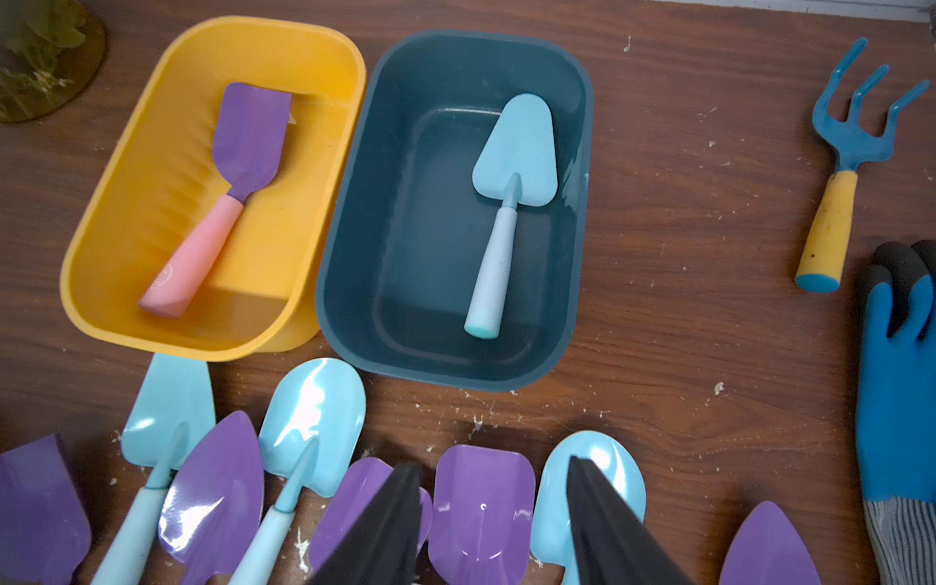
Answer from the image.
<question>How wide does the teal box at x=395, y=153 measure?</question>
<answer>17cm</answer>
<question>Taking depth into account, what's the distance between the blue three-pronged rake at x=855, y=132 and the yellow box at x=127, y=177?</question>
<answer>62cm</answer>
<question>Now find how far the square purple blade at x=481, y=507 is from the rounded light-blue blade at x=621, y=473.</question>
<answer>10cm</answer>
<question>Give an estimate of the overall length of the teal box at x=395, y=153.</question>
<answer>25cm</answer>
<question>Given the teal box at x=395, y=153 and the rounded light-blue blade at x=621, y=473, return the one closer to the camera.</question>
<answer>The rounded light-blue blade</answer>
